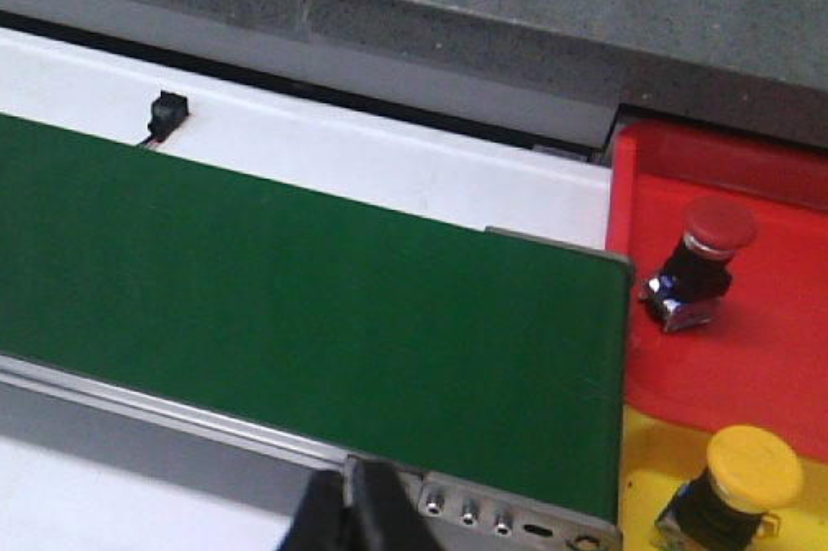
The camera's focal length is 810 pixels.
For my lab report, what is the width of the yellow button near 755,468, in millimeters? Roughly is fine. Number only.
37
So how far away from us is the red tray in this picture, in millimeters? Roughly is fine. Number only.
471
